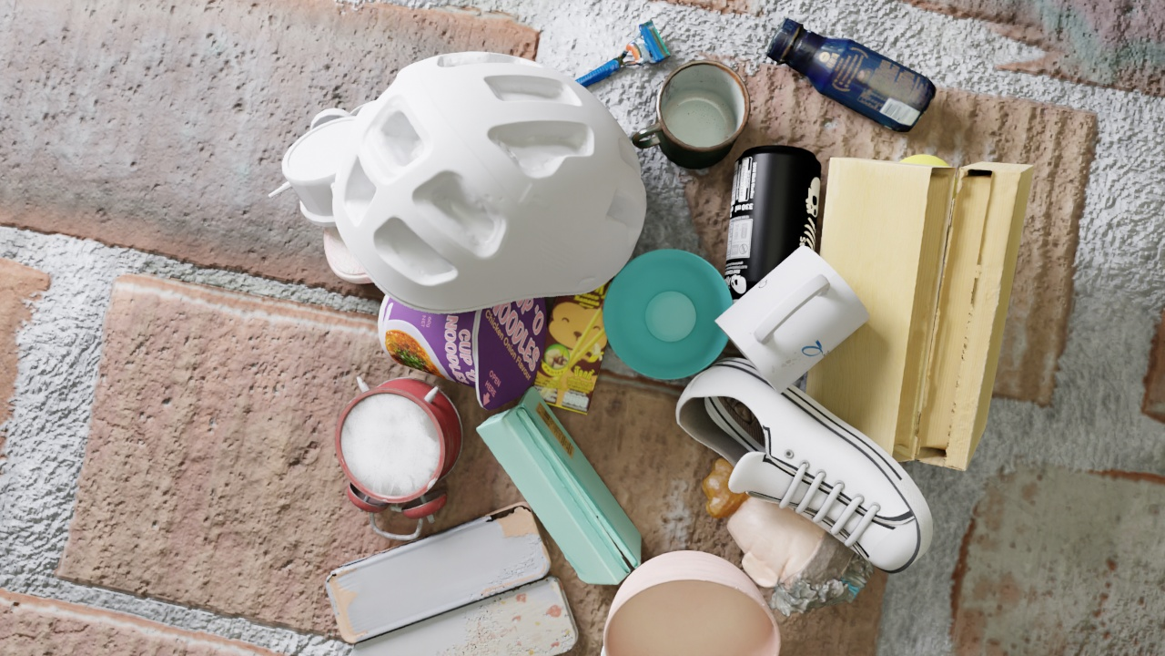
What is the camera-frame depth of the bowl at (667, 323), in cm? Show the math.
Edge pixels: (667, 249), (667, 380)
Physical size parallel to the image plane ~ 12.6 cm
Size in the image = 380 - 249 = 131 px
Focal length ~ 840 px
Distance = focal length * physical size / size in the image = 840 * 12.6 / 131 = 80.8 cm
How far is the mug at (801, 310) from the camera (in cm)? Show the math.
Edge pixels: (746, 358), (841, 276)
Physical size parallel to the image plane ~ 10.4 cm
Size in the image = sqrt((841 - 746)**2 + (358 - 276)**2) = 125 px
Distance = focal length * physical size / size in the image = 840 * 10.4 / 125 = 69.9 cm
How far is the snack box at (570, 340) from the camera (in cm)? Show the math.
Edge pixels: (607, 283), (579, 413)
Physical size parallel to the image plane ~ 13.0 cm
Size in the image = sqrt((607 - 579)**2 + (413 - 283)**2) = 133 px
Distance = focal length * physical size / size in the image = 840 * 13.0 / 133 = 82.1 cm
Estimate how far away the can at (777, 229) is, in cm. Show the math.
Edge pixels: (752, 147), (739, 298)
Physical size parallel to the image plane ~ 14.2 cm
Size in the image = sqrt((752 - 739)**2 + (298 - 147)**2) = 152 px
Distance = focal length * physical size / size in the image = 840 * 14.2 / 152 = 78.5 cm
